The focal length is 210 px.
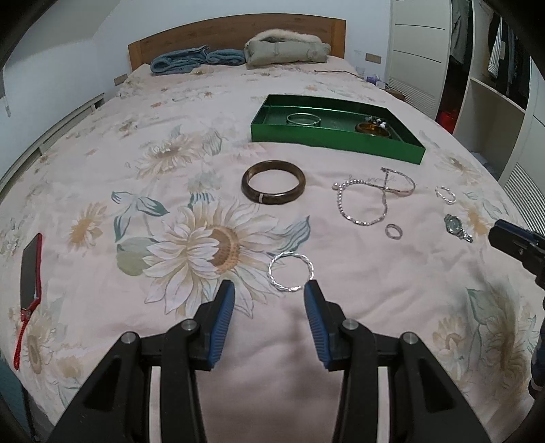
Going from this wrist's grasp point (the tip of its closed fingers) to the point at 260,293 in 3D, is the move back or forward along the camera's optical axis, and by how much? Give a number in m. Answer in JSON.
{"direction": "forward", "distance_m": 0.028}

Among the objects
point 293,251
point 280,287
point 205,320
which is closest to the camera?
point 205,320

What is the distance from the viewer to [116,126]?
497 millimetres

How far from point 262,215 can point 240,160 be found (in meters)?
0.11

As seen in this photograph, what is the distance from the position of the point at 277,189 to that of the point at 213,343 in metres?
0.19

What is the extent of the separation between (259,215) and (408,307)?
6.63 inches

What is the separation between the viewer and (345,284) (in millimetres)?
163

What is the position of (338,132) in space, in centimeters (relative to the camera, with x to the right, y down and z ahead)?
(10.3, -14.6, 28.1)

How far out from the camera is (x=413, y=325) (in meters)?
0.13

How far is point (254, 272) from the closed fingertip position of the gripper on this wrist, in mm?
41

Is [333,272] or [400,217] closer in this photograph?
[333,272]

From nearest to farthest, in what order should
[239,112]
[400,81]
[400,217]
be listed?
[400,217] < [239,112] < [400,81]

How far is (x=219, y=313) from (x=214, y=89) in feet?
2.66

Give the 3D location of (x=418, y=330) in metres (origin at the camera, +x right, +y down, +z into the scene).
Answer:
(0.126, 0.086, 0.129)

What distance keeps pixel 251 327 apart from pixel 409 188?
0.859 feet

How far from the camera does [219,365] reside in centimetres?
12.3

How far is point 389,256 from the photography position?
0.18 m

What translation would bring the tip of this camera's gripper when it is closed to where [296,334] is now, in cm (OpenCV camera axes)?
(2.0, 4.2, 0.8)

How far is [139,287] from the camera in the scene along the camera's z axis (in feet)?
0.50

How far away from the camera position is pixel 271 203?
22.1cm

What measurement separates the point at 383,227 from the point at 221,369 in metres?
0.20

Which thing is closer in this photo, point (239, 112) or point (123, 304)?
point (123, 304)

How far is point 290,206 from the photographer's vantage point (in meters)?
0.22

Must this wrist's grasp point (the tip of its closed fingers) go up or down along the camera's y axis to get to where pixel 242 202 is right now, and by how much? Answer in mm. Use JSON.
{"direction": "up", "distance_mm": 64}

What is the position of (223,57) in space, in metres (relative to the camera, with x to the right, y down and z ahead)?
(-0.312, -1.156, 1.029)

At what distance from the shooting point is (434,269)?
0.16 metres
